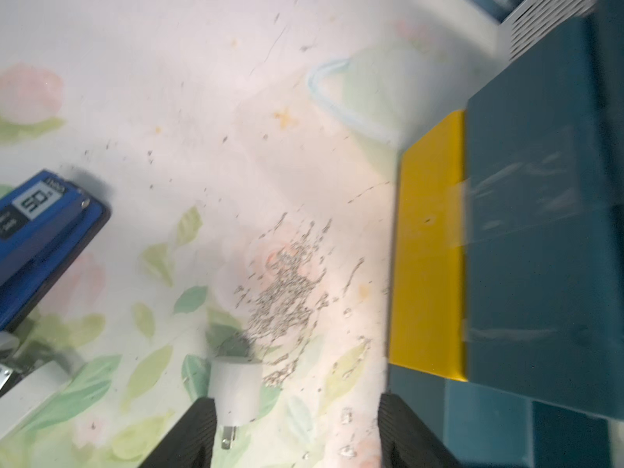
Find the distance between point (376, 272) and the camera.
254 millimeters

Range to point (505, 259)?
162 millimeters

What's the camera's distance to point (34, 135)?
174 millimeters

